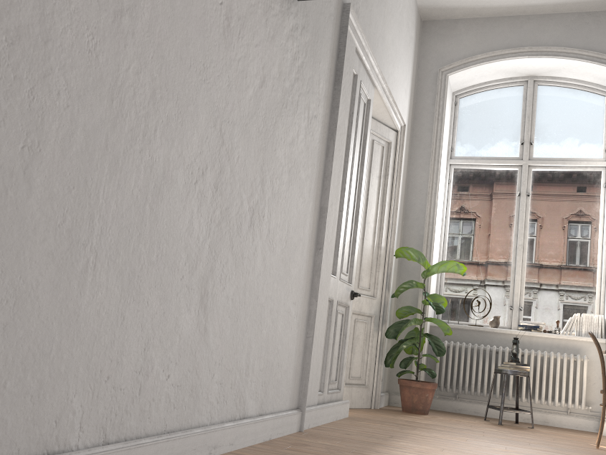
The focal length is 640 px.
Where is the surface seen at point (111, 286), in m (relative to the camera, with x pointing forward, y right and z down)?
(2.13, -0.64, 0.20)

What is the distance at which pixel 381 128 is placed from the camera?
21.0 feet

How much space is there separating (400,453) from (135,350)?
1.89 metres

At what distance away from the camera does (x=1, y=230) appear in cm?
168

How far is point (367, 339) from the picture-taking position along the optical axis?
613cm

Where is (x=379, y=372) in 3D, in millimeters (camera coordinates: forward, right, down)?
(6223, 750, 1433)

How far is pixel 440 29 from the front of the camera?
7463mm

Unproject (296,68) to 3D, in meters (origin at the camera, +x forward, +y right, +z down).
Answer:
(3.70, -0.04, -0.91)

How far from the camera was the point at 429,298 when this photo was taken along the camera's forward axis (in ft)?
22.1

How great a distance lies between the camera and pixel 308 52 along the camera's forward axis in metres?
3.87

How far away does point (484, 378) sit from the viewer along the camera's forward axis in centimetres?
660

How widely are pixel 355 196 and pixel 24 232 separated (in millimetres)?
3695

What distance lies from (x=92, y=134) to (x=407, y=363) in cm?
479

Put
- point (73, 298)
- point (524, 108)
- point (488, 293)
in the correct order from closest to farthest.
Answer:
point (73, 298) → point (488, 293) → point (524, 108)

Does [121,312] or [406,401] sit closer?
[121,312]

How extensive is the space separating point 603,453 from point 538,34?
14.9ft

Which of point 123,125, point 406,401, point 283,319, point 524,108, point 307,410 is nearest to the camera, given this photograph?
point 123,125

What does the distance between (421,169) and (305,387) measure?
12.5 feet

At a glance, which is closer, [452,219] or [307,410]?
[307,410]

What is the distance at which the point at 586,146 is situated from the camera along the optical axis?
7163 millimetres

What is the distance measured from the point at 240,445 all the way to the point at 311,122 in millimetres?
1975

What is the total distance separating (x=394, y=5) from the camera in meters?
6.08
